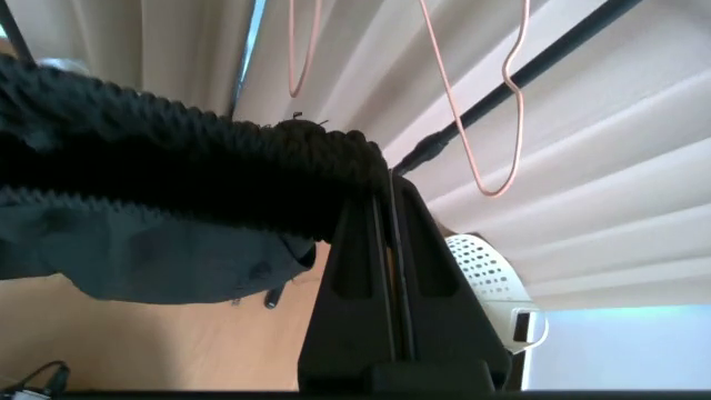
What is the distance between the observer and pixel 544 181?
855mm

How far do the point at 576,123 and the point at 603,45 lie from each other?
14.2 cm

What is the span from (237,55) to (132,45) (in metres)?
0.397

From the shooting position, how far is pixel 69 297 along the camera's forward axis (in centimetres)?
97.6

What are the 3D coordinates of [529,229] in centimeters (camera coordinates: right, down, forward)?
(51.7, 8.4, 105.0)

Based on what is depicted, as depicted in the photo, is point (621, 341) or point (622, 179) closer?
point (622, 179)

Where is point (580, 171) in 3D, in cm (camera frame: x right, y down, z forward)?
(49.7, -6.3, 77.9)

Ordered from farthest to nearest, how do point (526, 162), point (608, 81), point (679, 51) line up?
point (526, 162), point (608, 81), point (679, 51)

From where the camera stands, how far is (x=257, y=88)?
87.3 centimetres

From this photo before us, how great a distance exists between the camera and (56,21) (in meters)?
1.007

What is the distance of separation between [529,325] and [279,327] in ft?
2.707

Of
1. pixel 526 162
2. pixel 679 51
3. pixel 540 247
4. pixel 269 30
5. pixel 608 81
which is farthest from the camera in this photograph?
pixel 540 247

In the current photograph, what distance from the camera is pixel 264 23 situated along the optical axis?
0.686 m

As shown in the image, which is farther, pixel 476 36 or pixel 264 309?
pixel 264 309

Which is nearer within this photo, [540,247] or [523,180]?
[523,180]

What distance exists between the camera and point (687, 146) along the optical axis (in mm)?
624

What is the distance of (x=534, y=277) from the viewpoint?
125.8 centimetres

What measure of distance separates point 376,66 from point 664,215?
0.719 m

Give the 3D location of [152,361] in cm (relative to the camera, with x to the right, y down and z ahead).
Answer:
(-56.8, 45.7, 100.8)

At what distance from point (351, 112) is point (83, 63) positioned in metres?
0.903

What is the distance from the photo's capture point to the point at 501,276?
127.5 cm

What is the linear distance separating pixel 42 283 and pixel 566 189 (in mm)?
1365

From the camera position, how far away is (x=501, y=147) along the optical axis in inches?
31.29
